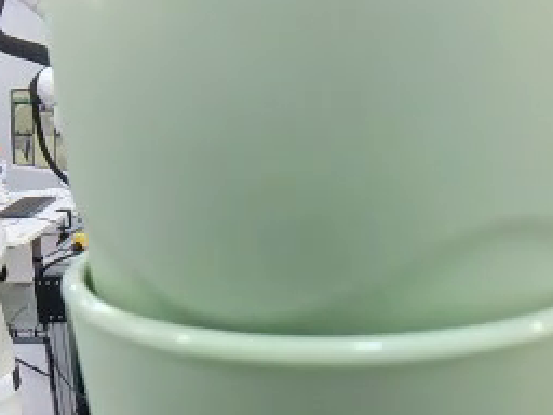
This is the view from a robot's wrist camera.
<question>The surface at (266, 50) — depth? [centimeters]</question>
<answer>~6.4cm.</answer>
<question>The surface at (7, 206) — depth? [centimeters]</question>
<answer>~288.7cm.</answer>
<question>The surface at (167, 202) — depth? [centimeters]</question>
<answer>~7.2cm.</answer>
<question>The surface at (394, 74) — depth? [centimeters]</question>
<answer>~6.4cm.</answer>
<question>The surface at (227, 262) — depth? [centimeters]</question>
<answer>~7.1cm.</answer>
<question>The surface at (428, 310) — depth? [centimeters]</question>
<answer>~7.0cm.</answer>
